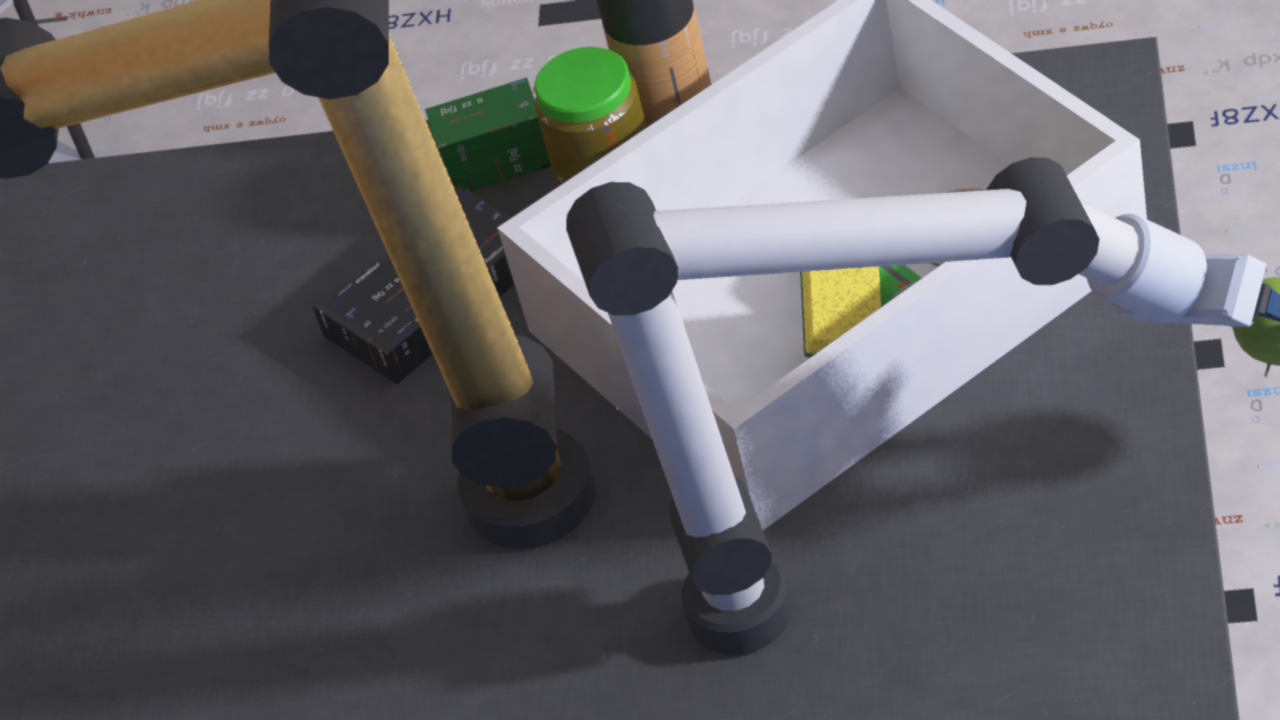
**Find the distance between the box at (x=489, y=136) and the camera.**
261cm

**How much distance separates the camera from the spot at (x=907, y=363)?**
234cm

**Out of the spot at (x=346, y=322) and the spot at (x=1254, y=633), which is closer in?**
the spot at (x=346, y=322)

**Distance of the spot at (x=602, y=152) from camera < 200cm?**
nope

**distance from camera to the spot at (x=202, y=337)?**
259cm

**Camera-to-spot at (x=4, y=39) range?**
221cm

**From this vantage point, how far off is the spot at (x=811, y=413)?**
230cm

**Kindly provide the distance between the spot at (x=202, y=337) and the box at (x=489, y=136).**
29cm

